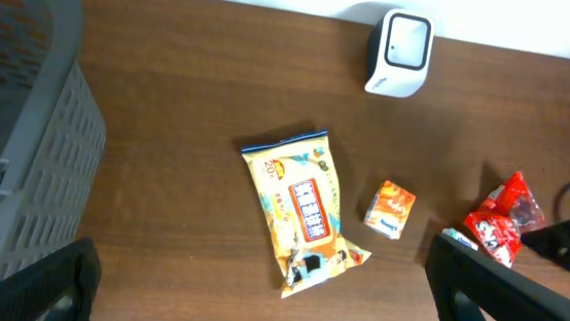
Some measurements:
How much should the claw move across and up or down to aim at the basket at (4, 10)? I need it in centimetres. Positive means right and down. -24.2, -4.2
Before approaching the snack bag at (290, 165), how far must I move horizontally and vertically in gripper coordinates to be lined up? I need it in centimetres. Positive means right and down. 3.6, 18.5
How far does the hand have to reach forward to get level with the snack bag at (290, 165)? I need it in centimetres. 35.9
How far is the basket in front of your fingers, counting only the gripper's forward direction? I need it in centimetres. 25.5
